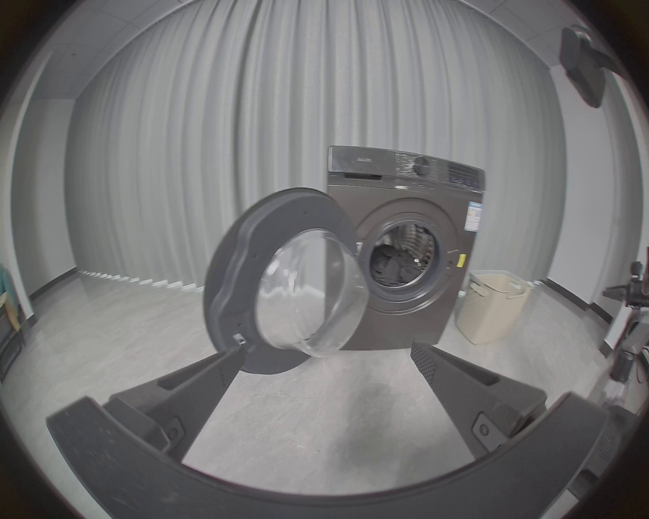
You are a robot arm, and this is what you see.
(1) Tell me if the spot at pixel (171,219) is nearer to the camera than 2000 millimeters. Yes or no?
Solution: Yes
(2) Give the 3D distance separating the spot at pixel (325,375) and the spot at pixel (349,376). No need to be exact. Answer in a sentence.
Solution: Between the spot at pixel (325,375) and the spot at pixel (349,376), the distance is 98 millimeters.
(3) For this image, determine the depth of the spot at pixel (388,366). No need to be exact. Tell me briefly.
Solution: The spot at pixel (388,366) sits 677 millimeters from the camera.
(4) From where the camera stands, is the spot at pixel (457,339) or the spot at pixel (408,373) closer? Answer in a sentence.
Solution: Between the spot at pixel (457,339) and the spot at pixel (408,373), the one closer to the camera is the spot at pixel (408,373).
